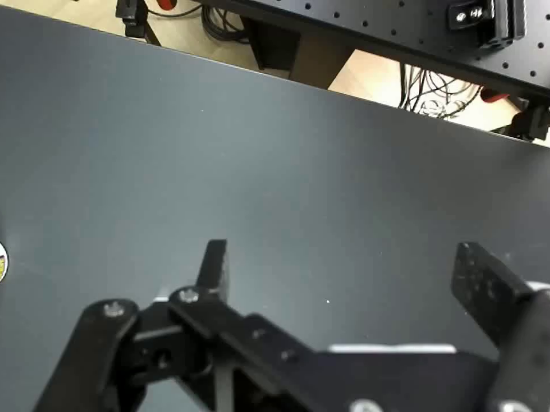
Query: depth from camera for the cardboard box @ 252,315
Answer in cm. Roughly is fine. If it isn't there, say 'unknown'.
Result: unknown
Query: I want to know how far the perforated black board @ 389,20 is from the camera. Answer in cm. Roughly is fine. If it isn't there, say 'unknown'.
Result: It's about 45 centimeters away.
